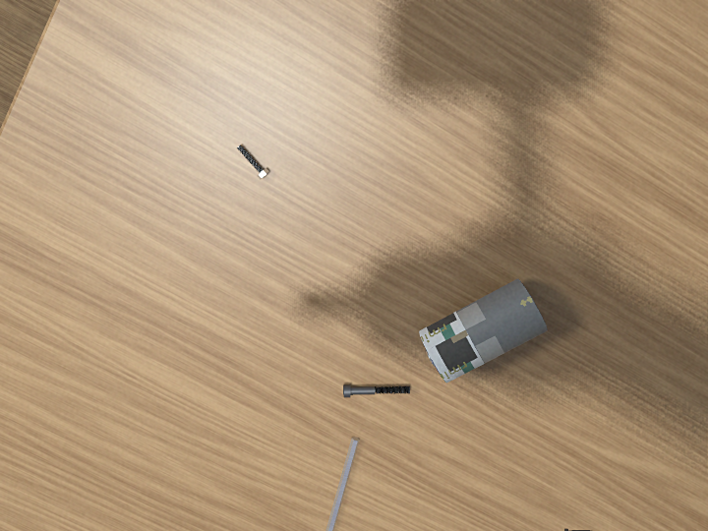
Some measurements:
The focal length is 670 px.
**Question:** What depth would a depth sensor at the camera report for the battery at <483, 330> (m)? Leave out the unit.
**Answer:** 0.282

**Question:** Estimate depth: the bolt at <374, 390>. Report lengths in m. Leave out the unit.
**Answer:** 0.311

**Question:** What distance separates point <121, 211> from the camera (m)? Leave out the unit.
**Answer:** 0.292

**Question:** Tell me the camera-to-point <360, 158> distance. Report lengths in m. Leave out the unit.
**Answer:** 0.288

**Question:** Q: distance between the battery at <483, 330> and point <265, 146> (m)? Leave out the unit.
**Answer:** 0.122

